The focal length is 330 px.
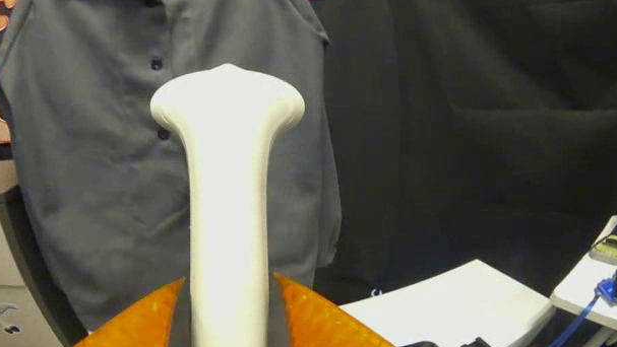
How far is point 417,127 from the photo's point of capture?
1.233 m

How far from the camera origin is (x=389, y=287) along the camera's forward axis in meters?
1.408

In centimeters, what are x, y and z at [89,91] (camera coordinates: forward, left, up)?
(33.3, 26.5, 11.4)

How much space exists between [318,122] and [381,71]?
0.914m

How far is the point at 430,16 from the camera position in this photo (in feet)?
3.554

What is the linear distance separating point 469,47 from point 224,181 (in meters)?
1.181

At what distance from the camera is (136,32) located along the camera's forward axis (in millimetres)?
342

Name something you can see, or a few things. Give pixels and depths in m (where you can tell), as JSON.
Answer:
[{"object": "dark grey button-up shirt", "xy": [98, 99], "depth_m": 0.339}, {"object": "shelf", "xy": [596, 288]}, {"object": "cream garment steamer", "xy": [229, 221], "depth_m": 0.134}, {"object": "white table", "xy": [463, 313], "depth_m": 0.589}]

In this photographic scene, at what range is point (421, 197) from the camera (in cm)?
126.5

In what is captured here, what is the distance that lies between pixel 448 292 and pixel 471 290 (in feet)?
0.197

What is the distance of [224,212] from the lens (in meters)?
0.136

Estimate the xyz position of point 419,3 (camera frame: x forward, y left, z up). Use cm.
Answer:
(110.0, -48.2, 73.1)

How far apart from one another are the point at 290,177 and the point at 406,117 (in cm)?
94.4

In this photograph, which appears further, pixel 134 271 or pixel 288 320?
pixel 134 271

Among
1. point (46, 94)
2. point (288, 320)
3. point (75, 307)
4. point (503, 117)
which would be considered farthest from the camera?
point (503, 117)

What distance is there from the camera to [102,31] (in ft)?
1.062

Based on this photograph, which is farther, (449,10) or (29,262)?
(449,10)

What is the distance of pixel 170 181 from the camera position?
1.274 ft
